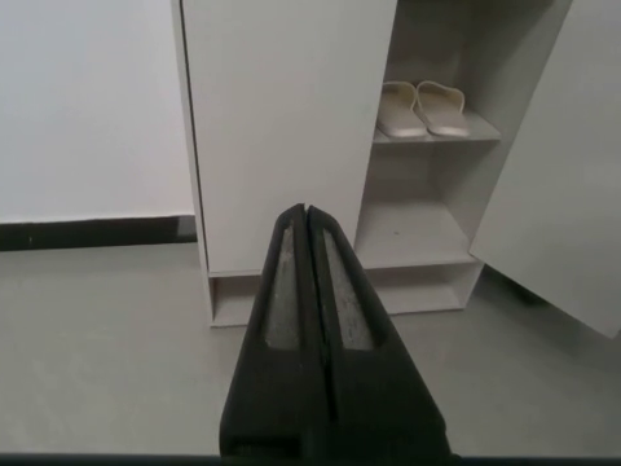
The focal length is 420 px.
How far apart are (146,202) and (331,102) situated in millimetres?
489

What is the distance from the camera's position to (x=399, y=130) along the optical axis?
62.4 cm

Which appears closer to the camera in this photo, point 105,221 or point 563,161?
point 563,161

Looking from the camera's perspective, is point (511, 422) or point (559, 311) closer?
point (511, 422)

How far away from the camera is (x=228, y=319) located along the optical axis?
0.739 m

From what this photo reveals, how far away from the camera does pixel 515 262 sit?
0.690 metres

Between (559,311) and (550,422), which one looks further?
(559,311)

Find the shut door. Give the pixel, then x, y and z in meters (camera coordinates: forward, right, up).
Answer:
(286, 117), at (0.505, -0.030, 0.138)

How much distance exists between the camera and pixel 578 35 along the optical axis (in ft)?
1.712

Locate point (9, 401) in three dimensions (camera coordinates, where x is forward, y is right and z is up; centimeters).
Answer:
(60.2, -45.9, -25.8)

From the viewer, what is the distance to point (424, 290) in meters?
0.849

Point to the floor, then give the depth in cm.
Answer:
[53, 350], 67.5 cm

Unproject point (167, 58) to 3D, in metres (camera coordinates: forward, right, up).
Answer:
(0.675, -0.233, 0.284)

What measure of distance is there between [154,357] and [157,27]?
1.743 ft

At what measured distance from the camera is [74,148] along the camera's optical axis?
735 mm

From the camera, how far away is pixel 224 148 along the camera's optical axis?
20.01 inches

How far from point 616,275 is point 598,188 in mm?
119

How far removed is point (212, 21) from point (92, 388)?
1.835 feet

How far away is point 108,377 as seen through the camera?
2.130ft
